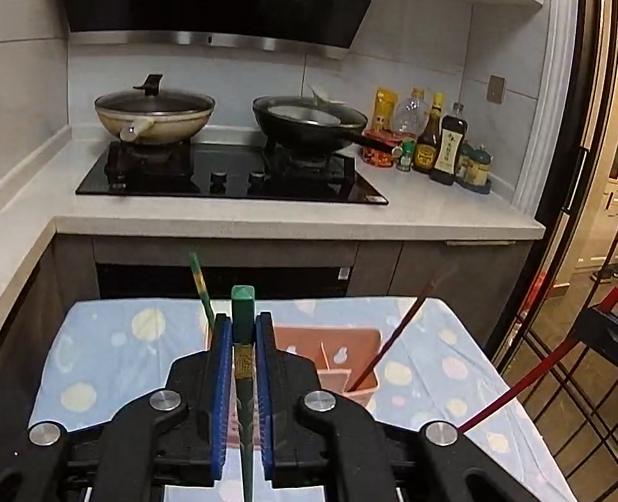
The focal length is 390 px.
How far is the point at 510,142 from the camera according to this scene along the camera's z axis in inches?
46.31

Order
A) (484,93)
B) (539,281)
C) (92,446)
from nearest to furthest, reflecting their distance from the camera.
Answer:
(92,446) → (539,281) → (484,93)

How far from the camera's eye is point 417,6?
47.16 inches

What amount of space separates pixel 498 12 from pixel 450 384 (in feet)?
4.18

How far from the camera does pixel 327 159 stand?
1102 millimetres

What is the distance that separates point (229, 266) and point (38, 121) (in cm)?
65.5

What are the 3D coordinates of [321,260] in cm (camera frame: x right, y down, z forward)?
(3.0, 2.1, 90.3)

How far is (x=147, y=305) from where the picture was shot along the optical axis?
1.857 ft

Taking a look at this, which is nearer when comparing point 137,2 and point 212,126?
point 137,2

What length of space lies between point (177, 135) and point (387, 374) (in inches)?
28.07

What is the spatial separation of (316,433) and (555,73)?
1267mm

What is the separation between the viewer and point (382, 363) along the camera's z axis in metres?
0.58

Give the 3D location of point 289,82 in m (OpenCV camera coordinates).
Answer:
(-0.053, -0.561, 1.227)

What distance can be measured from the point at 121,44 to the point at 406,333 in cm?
113.9

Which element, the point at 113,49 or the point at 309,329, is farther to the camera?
the point at 113,49

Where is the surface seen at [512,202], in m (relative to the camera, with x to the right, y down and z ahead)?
(0.687, -0.145, 1.181)

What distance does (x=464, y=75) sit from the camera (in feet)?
4.49

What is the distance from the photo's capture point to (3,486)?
0.04 metres

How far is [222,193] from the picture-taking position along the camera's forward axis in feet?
2.87

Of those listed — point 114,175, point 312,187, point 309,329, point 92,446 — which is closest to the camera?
point 92,446

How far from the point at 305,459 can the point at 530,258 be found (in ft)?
4.29

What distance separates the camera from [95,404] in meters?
0.41
